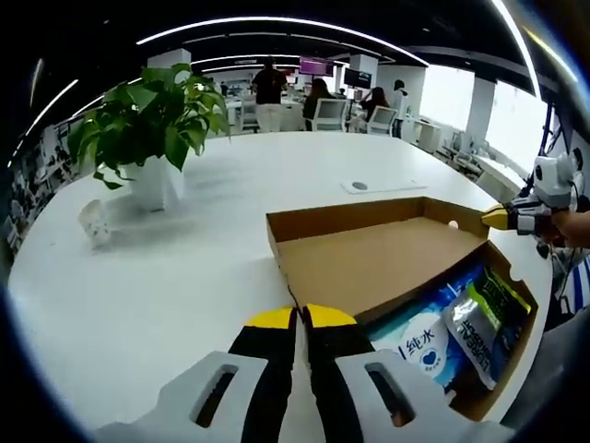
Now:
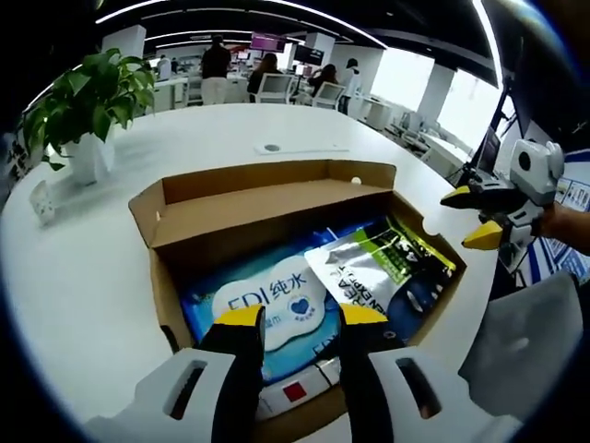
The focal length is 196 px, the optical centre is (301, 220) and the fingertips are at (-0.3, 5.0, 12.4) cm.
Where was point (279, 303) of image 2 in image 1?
[414, 357]
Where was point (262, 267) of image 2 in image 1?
[396, 325]
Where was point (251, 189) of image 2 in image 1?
[358, 229]
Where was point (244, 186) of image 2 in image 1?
[352, 226]
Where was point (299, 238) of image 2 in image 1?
[424, 294]
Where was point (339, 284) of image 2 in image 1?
[463, 336]
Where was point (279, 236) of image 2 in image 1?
[410, 293]
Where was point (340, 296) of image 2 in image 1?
[465, 346]
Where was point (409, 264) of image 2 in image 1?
[501, 310]
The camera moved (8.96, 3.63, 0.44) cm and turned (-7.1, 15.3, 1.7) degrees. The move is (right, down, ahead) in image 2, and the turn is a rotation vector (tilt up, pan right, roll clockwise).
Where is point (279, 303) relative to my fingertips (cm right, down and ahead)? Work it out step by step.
Same point in image 1: (414, 357)
Lens distortion: too large to triangulate
Estimated depth ≈ 16.0 cm
Right of the camera ≈ -1.9 cm
Down from the camera ≈ 7.3 cm
Offset = (right, down, depth) − fingertips = (-1.9, 7.3, 16.0) − (-0.3, 5.0, 12.4) = (-1.6, 2.3, 3.6) cm
Would the fingertips close on that exact spot? no
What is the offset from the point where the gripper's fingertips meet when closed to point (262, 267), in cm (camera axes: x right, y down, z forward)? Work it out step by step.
Same point in image 1: (396, 325)
Lens distortion: too large to triangulate
Estimated depth ≈ 18.2 cm
Right of the camera ≈ -3.8 cm
Down from the camera ≈ 4.5 cm
Offset = (right, down, depth) − fingertips = (-3.8, 4.5, 18.2) − (-0.3, 5.0, 12.4) = (-3.5, -0.5, 5.8) cm
Would the fingertips close on that exact spot? no
